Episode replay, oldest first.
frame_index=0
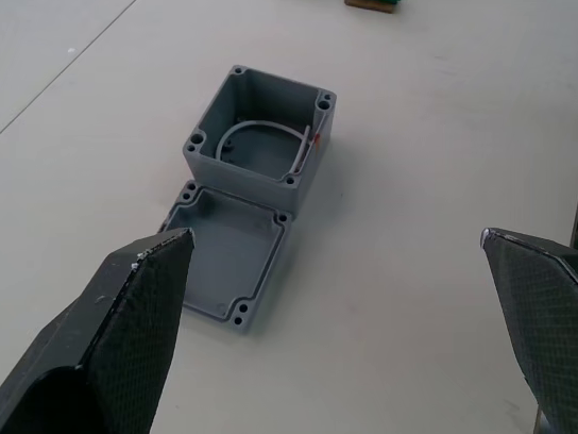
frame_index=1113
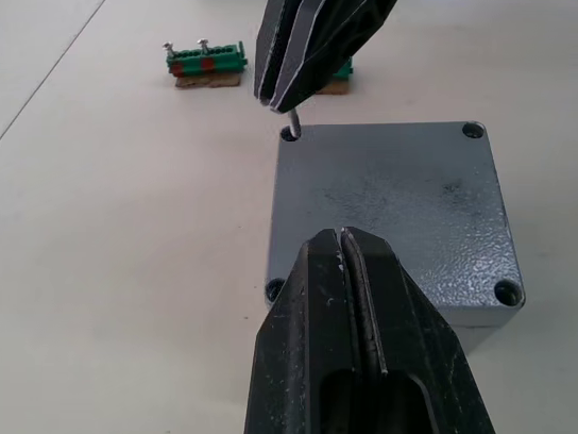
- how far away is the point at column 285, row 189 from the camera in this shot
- ~14.2 centimeters
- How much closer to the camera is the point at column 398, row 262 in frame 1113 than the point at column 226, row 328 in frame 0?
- 16.6 centimeters
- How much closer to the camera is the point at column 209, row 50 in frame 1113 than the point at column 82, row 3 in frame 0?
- 15.5 centimeters
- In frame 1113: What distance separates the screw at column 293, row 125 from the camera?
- ~14.8 centimeters
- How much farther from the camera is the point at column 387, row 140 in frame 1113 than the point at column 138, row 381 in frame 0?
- 8.0 centimeters
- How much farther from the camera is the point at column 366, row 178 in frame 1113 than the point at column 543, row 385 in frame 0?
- 6.6 centimeters
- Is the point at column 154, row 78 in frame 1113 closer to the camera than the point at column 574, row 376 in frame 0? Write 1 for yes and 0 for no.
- 0
